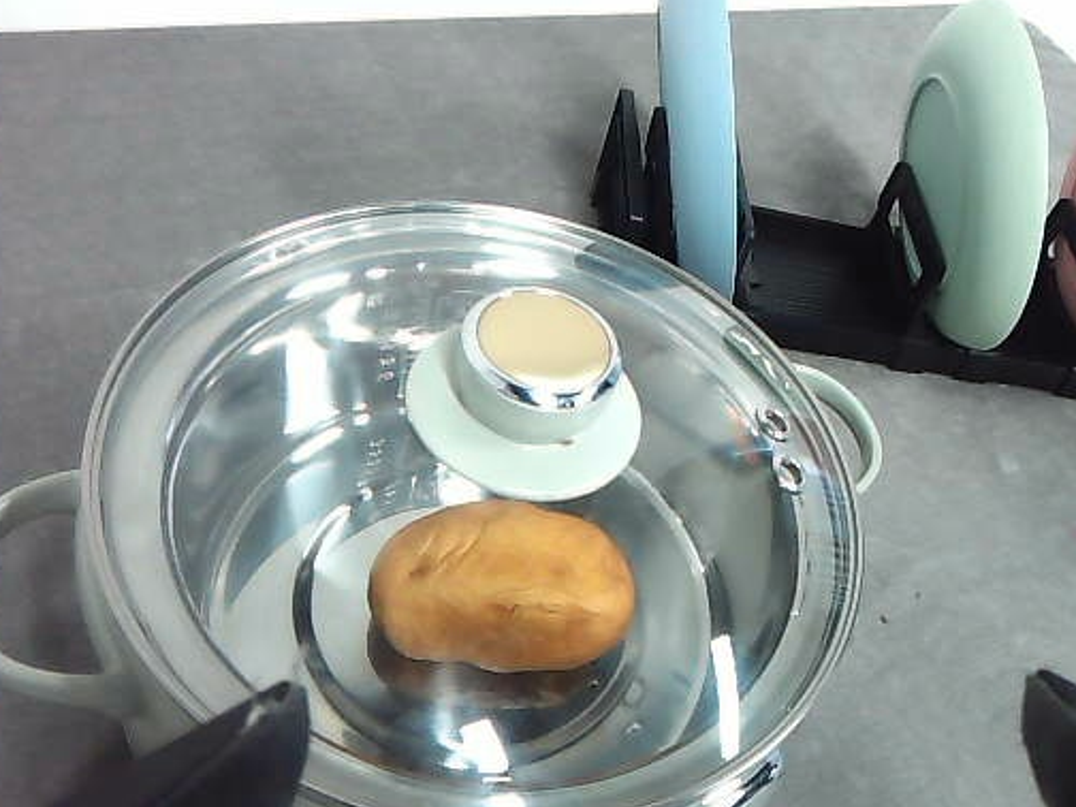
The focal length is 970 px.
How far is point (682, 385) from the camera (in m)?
0.40
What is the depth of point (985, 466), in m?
0.59
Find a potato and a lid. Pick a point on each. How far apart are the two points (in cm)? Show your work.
Potato: at (496, 586), depth ≈ 33.4 cm
Lid: at (255, 464), depth ≈ 35.0 cm
Offset across the image ≈ 9.9 cm
Depth offset = 35.0 − 33.4 = 1.6 cm
Distance = √(offset across the image² + depth offset²) = √(9.9² + 1.6²) = 10.0 cm
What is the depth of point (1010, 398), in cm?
64.4
